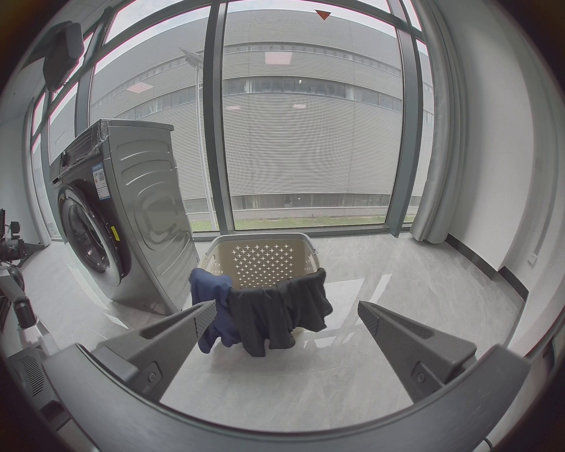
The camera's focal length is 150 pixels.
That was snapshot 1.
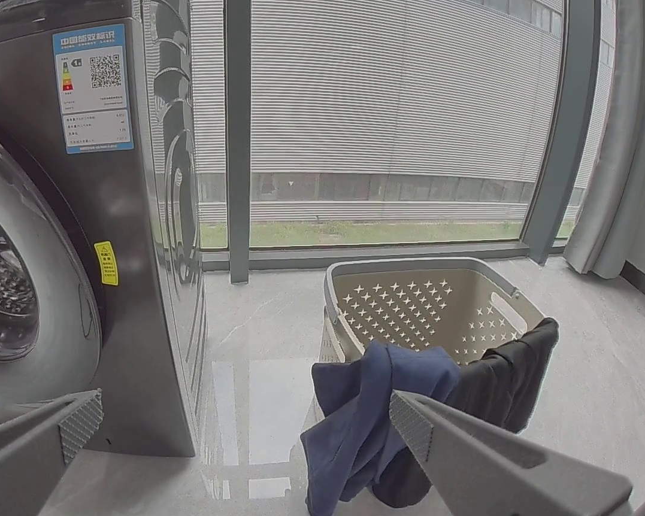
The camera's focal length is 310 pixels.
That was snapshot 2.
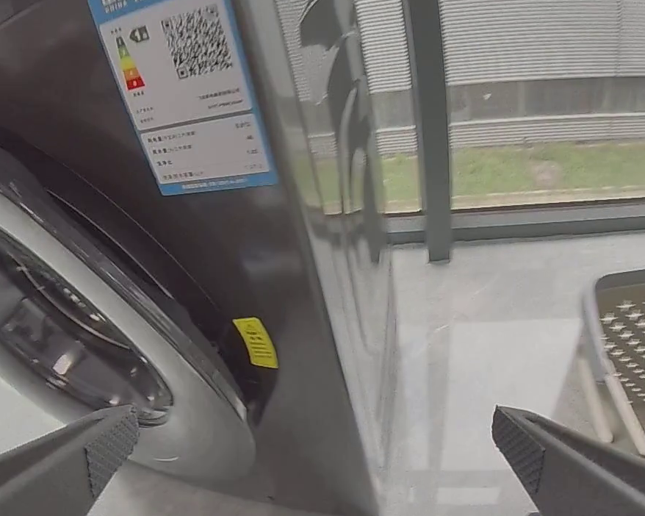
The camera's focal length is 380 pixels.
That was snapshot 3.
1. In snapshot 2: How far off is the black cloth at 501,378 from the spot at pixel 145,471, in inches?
25.7 inches.
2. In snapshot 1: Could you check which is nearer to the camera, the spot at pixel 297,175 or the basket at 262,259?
The basket at 262,259.
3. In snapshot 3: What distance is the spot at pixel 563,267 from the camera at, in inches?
34.8 inches.
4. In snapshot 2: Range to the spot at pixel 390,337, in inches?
28.7 inches.
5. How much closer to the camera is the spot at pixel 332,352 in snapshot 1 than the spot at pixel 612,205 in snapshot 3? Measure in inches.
18.5 inches.
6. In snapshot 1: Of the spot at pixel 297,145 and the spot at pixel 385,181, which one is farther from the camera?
The spot at pixel 385,181.
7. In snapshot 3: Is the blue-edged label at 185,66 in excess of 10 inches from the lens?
No.
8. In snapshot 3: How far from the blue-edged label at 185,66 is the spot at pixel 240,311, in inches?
6.0 inches.
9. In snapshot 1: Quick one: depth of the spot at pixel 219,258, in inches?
23.0 inches.
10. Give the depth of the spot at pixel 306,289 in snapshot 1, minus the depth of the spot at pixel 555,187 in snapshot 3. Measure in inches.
-23.2 inches.
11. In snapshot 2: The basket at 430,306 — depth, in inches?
28.0 inches.
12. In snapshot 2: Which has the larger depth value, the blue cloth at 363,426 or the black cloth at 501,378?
The black cloth.
